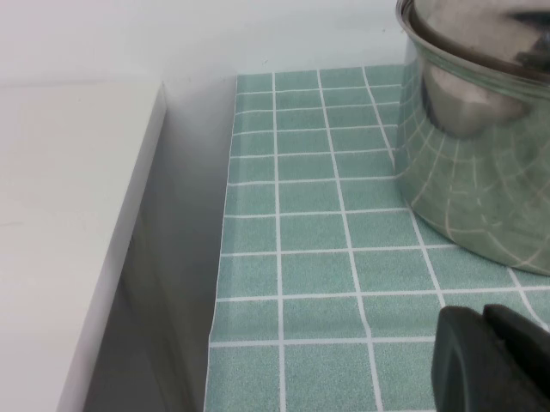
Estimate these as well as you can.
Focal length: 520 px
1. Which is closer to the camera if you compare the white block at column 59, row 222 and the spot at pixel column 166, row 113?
The white block at column 59, row 222, it seems.
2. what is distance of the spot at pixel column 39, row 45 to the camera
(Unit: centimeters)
About 55.4 centimeters.
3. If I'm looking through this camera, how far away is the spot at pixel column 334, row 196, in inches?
It's about 15.9 inches away.
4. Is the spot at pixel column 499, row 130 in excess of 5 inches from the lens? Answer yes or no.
Yes.
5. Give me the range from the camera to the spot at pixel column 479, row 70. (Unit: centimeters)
That's 26.8 centimeters.
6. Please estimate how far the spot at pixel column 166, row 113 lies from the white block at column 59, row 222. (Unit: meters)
I get 0.238 meters.
